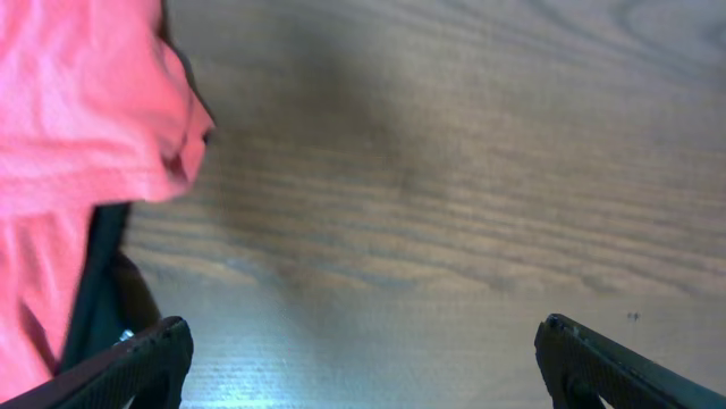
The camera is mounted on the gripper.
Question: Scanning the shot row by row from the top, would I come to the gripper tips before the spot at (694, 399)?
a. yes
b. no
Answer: a

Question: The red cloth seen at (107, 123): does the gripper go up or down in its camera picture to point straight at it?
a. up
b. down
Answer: a

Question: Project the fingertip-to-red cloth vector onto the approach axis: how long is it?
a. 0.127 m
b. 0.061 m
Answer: a

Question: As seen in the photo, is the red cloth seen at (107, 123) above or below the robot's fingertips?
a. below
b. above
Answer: b

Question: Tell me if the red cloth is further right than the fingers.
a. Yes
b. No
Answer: b

